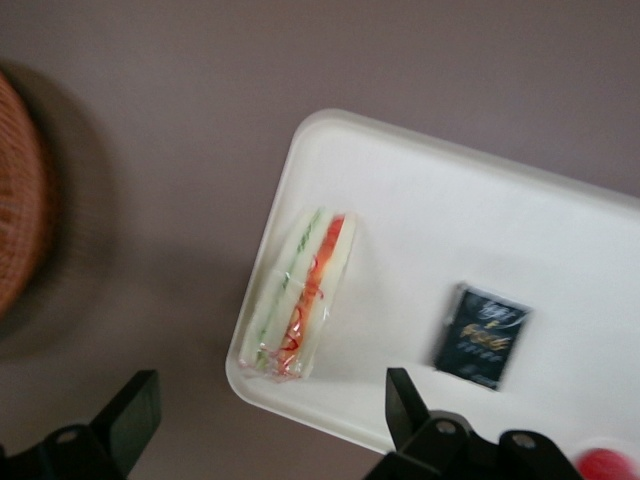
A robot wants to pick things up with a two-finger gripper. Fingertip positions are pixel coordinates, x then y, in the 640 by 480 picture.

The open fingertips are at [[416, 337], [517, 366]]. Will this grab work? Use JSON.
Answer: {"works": true}

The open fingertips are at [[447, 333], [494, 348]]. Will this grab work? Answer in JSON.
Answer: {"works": false, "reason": "too_narrow"}

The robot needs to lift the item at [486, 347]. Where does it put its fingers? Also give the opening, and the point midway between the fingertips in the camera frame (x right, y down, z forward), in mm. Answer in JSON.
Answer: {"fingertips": [[430, 317], [518, 348]], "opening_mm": 76, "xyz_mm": [127, 74, 323]}

